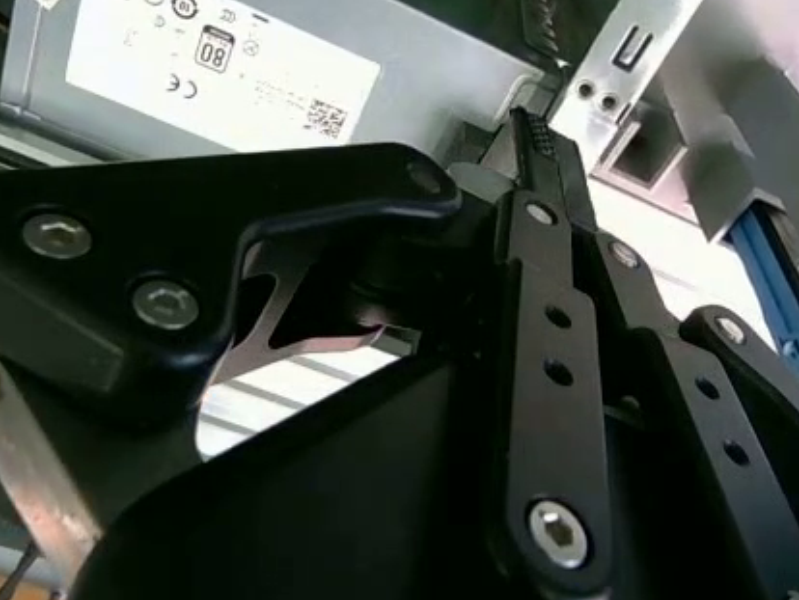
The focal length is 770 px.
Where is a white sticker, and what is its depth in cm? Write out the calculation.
Position in the image: (172, 51)
Edges: (80, 10), (354, 129)
Size in the image = sqrt((354 - 80)**2 + (129 - 10)**2) = 299 px
Real size ~ 7.7 cm
Depth = focal length * real size / size in the image = 770 * 7.7 / 299 = 19.8 cm
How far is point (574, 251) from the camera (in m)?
0.130
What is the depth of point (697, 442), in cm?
8.5
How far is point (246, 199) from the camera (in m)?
0.095
